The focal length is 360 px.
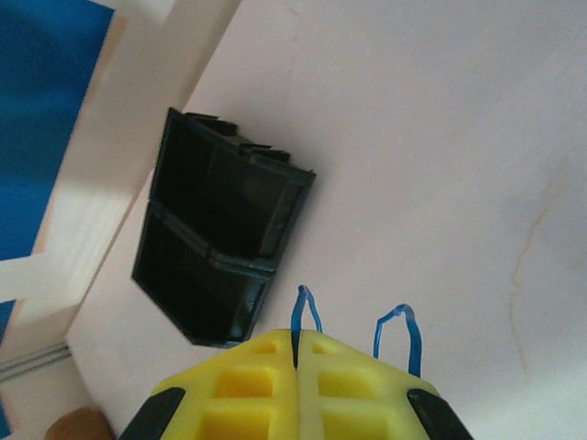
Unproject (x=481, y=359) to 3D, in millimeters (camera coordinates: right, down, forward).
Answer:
(167, 123, 313)

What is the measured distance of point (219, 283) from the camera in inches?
19.52

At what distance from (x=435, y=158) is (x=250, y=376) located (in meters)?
0.293

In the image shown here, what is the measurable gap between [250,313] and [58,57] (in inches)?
13.56

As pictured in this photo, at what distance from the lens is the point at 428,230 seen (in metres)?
0.328

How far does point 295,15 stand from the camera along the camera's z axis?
1.263ft

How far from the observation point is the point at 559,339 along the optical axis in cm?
27.8

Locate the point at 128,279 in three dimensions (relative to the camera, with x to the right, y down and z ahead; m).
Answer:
(-0.292, 0.106, 0.644)

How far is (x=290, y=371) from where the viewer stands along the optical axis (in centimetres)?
7.0

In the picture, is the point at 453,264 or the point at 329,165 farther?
the point at 329,165

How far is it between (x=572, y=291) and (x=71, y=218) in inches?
24.74

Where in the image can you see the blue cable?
(415, 344)

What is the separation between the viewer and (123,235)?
0.638 meters

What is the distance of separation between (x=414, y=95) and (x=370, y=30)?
7.8 cm

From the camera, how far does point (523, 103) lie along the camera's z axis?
276 mm

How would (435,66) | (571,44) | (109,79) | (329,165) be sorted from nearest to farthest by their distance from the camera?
1. (571,44)
2. (435,66)
3. (329,165)
4. (109,79)

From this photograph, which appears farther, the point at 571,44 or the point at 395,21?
the point at 395,21

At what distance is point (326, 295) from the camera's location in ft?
1.315
